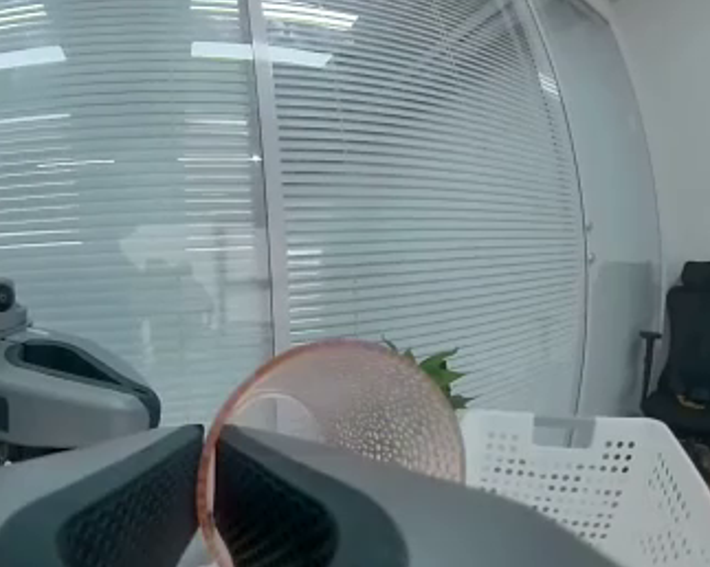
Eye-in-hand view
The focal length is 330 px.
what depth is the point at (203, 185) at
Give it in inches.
20.1 inches
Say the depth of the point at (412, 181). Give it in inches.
29.1 inches
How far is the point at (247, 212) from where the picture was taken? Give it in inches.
21.8 inches
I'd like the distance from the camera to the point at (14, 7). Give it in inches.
11.4 inches
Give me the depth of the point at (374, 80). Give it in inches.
27.3 inches
